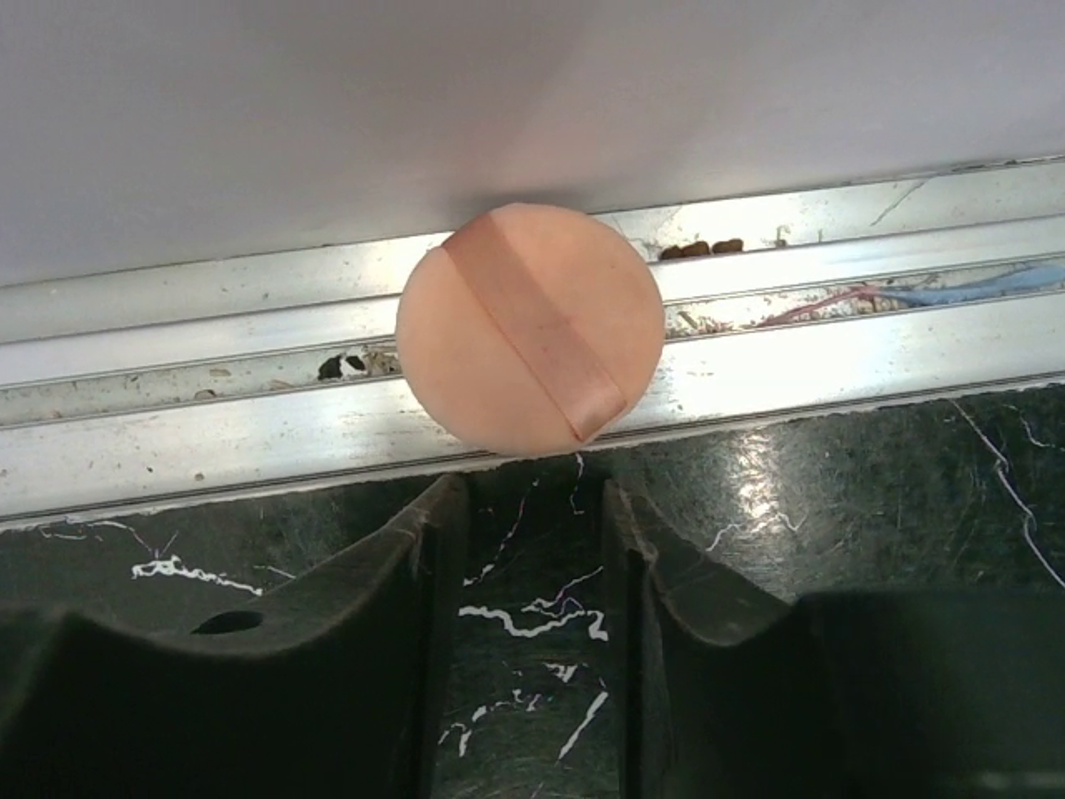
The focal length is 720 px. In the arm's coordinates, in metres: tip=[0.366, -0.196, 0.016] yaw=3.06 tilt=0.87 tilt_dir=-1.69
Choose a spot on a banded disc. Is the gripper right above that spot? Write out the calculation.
Banded disc: at (530, 327)
Where the gripper would land: (532, 489)
Offset right in the image ≈ -0.001 m
Offset up in the image ≈ 0.034 m
Image right, in the arm's axes = (cos(yaw), sin(yaw)) = (cos(3.06), sin(3.06)) = (-0.997, 0.082)
Image up, in the arm's axes = (-sin(yaw), cos(yaw)) = (-0.082, -0.997)
Move = offset right × image right + offset up × image up = -0.001 × (-0.997, 0.082) + 0.034 × (-0.082, -0.997) = (-0.002, -0.034) m
Goal = tip + move = (0.366, -0.196) + (-0.002, -0.034) = (0.364, -0.230) m
Distance to move = √((-0.002)² + (-0.034)²) = 0.034 m
Lined up (within 0.02 m)? 0.034 ≥ 0.02, so no
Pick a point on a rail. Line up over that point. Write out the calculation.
Rail: at (115, 433)
Where the gripper would land: (532, 489)
Offset right in the image ≈ -0.096 m
Offset up in the image ≈ 0.012 m
Image right, in the arm's axes = (cos(yaw), sin(yaw)) = (cos(3.06), sin(3.06)) = (-0.997, 0.082)
Image up, in the arm's axes = (-sin(yaw), cos(yaw)) = (-0.082, -0.997)
Move = offset right × image right + offset up × image up = -0.096 × (-0.997, 0.082) + 0.012 × (-0.082, -0.997) = (0.095, -0.020) m
Goal = tip + move = (0.366, -0.196) + (0.095, -0.020) = (0.461, -0.216) m
Distance to move = √(0.095² + (-0.020)²) = 0.097 m
Lined up before the move (within 0.02 m)? 0.097 ≥ 0.02, so no
